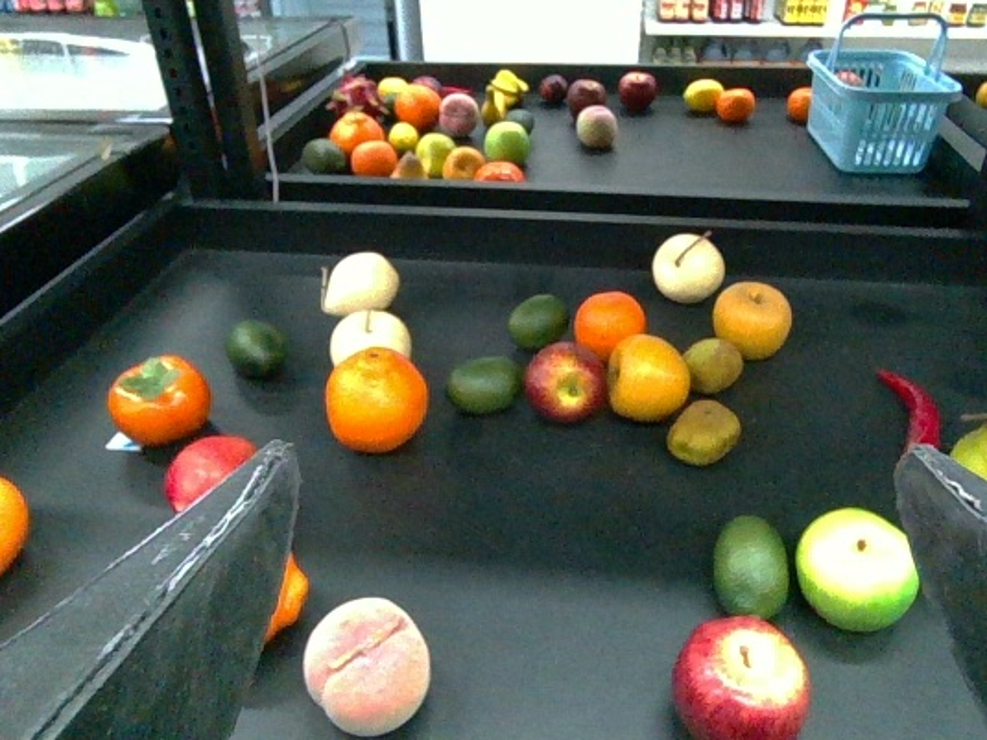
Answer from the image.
What movement along the gripper's own three axes takes its tips to the apple @ (738, 676)? Don't use digits.
=> Twelve centimetres to the right, thirty-five centimetres down, nineteen centimetres forward
